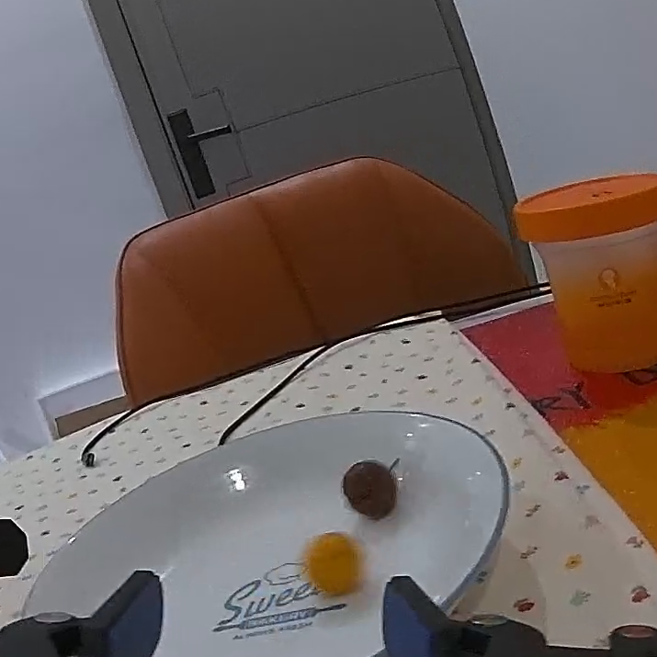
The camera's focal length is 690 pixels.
What is the distance between the camera and the white plate @ (x=471, y=480)? A rough figure will do. Tell me briefly.
Roughly 27 centimeters from the viewpoint.
Which is closer: the small blurred orange fruit @ (x=335, y=562), the orange-lidded jar @ (x=606, y=273)? Tell me briefly.
The small blurred orange fruit, by the look of it.
In three-dimensional space, how far apart are the dark red fruit @ (x=370, y=489) and the small blurred orange fruit @ (x=335, y=562)? A rough figure will do. Tell me briefly.
5 centimeters or so.
